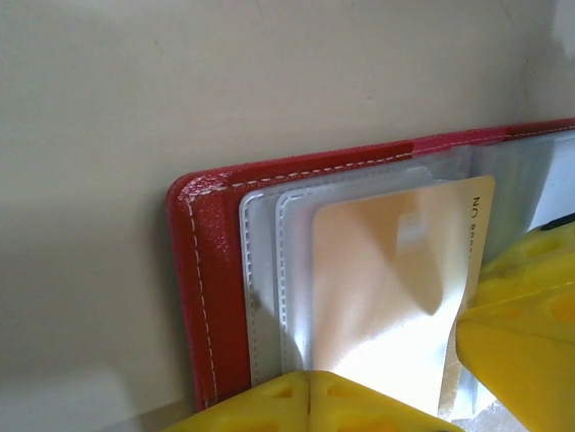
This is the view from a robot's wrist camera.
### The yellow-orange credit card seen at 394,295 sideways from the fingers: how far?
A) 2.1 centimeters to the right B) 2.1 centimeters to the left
A

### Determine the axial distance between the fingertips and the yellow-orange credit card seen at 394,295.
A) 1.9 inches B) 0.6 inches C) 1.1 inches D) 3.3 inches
B

